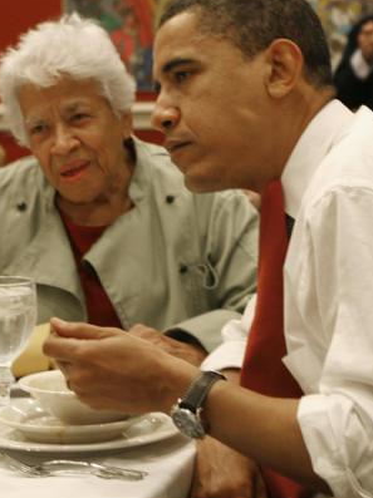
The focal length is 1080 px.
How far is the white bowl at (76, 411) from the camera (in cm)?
134.9
